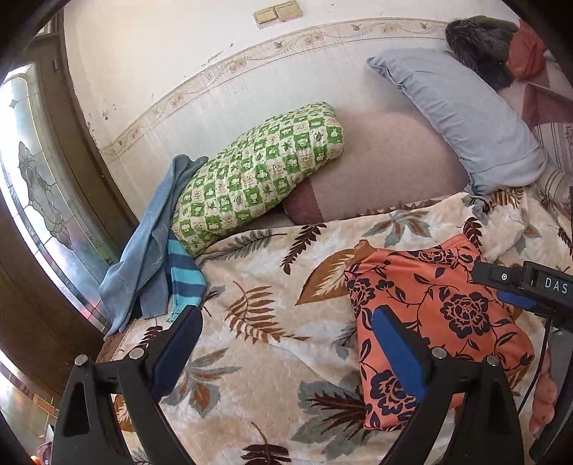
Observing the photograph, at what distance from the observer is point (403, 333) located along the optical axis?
0.252 ft

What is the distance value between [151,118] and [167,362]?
108.0 centimetres

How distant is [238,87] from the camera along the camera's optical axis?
65.8 centimetres

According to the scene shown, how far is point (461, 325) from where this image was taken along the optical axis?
18.8 centimetres

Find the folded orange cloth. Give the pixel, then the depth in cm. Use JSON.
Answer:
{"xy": [430, 322], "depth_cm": 20.9}

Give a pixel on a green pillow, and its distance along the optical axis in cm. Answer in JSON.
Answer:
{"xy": [258, 179], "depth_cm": 49.1}

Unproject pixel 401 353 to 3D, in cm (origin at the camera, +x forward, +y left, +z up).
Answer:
(7.1, -4.6, -4.3)

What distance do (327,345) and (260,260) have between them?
0.272 m

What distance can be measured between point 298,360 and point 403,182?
483 millimetres

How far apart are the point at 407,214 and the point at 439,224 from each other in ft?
0.259

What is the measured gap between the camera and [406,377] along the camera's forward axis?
0.063 meters

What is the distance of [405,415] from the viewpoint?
0.141 meters

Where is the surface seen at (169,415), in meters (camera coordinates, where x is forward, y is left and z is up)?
(0.239, 0.190, -0.275)

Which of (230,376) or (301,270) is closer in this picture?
(230,376)

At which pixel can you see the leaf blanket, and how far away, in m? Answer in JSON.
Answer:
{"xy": [272, 322], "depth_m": 0.356}

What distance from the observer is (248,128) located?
2.499ft

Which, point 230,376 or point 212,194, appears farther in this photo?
point 212,194

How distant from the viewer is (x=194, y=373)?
0.998 ft

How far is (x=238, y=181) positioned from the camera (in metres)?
0.504
